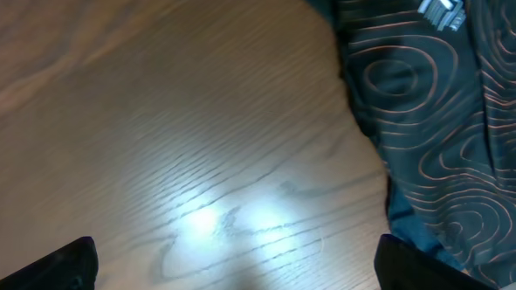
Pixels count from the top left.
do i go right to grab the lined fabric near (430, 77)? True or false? true
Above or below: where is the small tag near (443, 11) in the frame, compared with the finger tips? above
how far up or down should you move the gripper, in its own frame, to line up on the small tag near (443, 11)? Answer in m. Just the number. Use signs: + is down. -0.081
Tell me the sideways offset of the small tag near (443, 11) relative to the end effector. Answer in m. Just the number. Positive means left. -0.141
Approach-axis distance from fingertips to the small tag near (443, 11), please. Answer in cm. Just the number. 14.3
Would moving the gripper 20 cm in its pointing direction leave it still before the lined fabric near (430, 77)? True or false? false
